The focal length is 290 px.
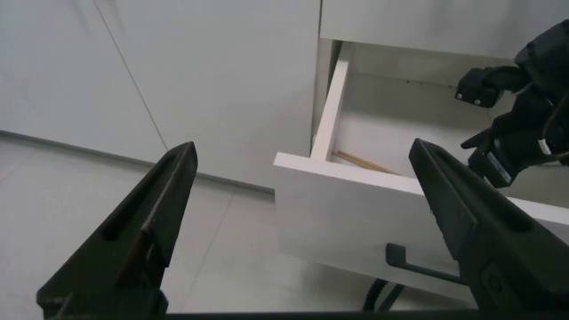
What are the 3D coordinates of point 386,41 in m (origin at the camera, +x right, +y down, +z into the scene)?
(0.154, -0.176, 0.413)

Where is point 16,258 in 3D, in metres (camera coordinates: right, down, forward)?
(-0.694, 0.248, 0.780)

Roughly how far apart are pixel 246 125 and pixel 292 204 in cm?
32.4

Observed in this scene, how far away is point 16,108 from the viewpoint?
794 millimetres

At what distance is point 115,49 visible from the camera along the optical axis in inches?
21.70

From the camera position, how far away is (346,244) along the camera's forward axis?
1.205ft

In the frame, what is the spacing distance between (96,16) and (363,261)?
59.2 cm

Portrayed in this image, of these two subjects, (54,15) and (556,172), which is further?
(54,15)

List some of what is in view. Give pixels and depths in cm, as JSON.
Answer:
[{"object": "drawer", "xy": [356, 213], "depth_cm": 30.8}]

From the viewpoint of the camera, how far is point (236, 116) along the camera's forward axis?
0.599 metres

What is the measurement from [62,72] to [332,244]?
67.3 cm

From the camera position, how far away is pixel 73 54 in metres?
0.592

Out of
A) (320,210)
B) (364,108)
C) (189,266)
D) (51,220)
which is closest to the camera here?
(320,210)

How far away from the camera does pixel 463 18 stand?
36.6 centimetres

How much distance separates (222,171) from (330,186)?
0.510 metres

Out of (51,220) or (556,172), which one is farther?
(51,220)

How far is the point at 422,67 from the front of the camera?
0.626m

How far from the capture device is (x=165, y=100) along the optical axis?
62.0 cm
